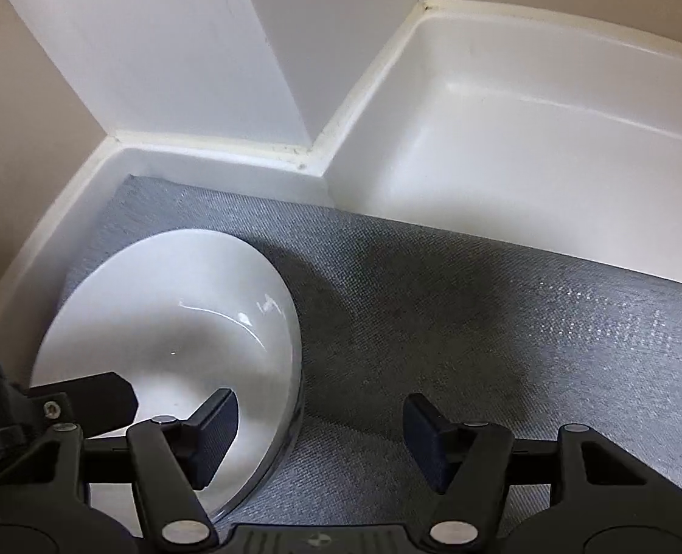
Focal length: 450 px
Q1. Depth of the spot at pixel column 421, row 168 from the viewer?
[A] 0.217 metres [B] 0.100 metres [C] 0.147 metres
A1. A

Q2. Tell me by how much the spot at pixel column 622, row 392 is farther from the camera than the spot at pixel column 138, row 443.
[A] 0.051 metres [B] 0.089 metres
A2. A

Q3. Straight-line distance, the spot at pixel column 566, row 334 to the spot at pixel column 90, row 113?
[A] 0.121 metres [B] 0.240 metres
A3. B

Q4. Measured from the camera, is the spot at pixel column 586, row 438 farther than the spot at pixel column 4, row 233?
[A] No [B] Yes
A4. A

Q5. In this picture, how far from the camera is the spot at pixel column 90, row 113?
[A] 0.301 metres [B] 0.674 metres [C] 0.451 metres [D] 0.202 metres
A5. D

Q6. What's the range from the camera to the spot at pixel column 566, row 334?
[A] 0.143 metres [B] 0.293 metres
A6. A

